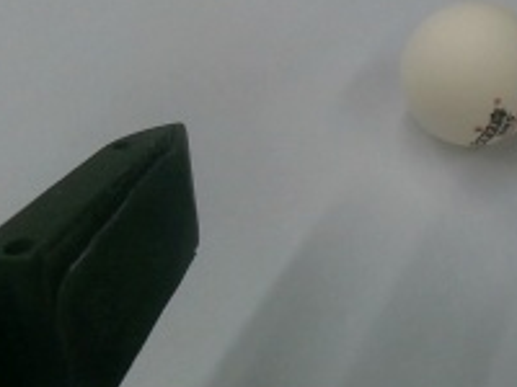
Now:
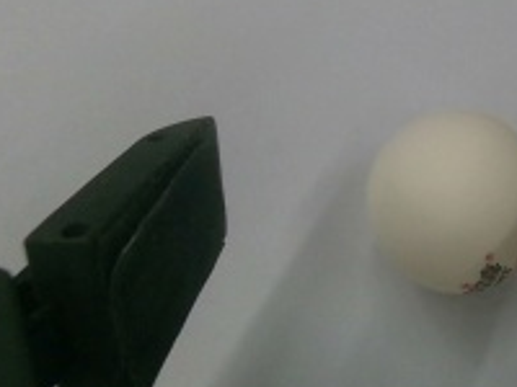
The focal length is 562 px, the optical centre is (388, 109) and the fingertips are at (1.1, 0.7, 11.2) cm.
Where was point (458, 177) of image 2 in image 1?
[474, 39]
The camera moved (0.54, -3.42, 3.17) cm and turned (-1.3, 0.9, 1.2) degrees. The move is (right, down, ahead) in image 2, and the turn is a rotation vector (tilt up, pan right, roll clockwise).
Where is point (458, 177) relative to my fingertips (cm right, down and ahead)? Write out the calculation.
Same point in image 1: (474, 39)
Lens distortion: small
Corrected for the turn = (474, 39) rotated by (1.3, -0.9, -1.2) degrees = (464, 24)
Shift in y = 24 - 177 = -153 px
Pixels from centre = 24 - 109 = -85 px
Depth = (focal length * move down - pixels from centre * move ahead) / shift = (562 * (-3.42) - (-85) * 3.17) / (-153) = (-1922.04 - (-269.45)) / (-153) = -1652.59 / (-153) = 10.8 cm
Right of the camera = (x - centre x) * depth / focal length = (458 - 388) * 10.8 / 562 = 1.3 cm
Down from the camera = (y - centre y) * depth / focal length = (177 - 109) * 10.8 / 562 = 1.3 cm
Offset = (right, down, depth) - fingertips = (1.3, 1.3, 10.8) - (1.1, 0.7, 11.2) = (0.2, 0.6, -0.4) cm
Would closing now pinch that exact spot? yes
